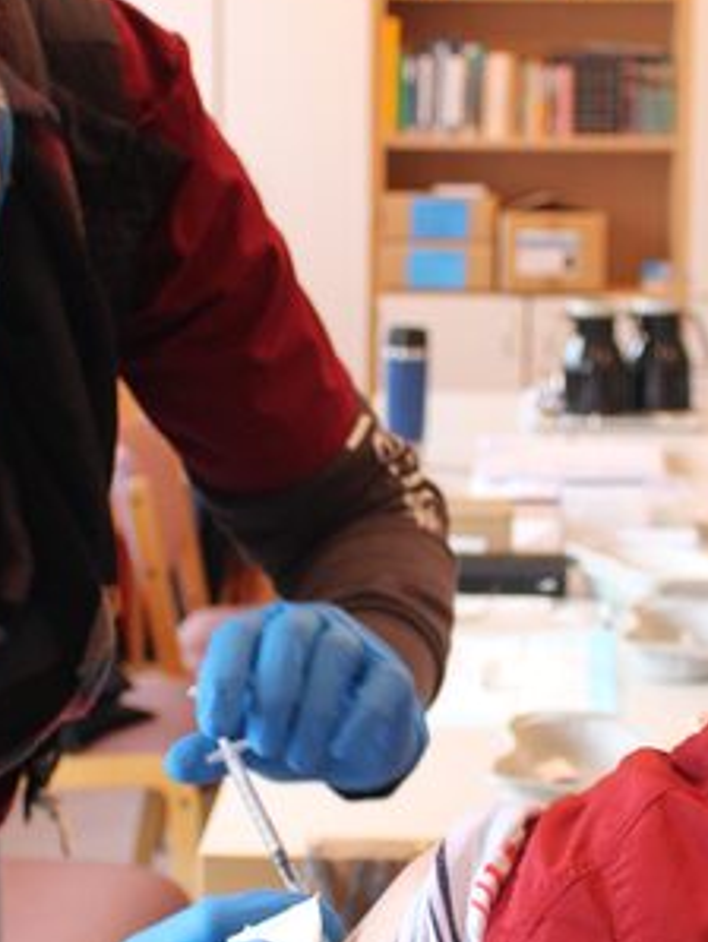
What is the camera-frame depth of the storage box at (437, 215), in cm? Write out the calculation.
Edge pixels: (379, 214), (496, 214)
Actual size across the view ≈ 31.6 cm
Size in pixels = 496 − 379 = 117 px
Focal length ≈ 2240 px
Distance from the camera = focal length × actual size ÷ size in pixels = 2240 × 31.6 ÷ 117 = 605.0 cm
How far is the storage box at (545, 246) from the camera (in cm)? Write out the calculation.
Edge pixels: (496, 251), (607, 251)
Actual size across the view ≈ 30.1 cm
Size in pixels = 607 − 496 = 111 px
Distance from the camera = focal length × actual size ÷ size in pixels = 2240 × 30.1 ÷ 111 = 607.4 cm
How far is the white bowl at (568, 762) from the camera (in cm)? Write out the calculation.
Edge pixels: (505, 743), (641, 744)
Actual size across the view ≈ 11.0 cm
Size in pixels = √((641 − 505)² + (744 − 743)²) = 136 px
Distance from the camera = focal length × actual size ÷ size in pixels = 2240 × 11.0 ÷ 136 = 181.2 cm
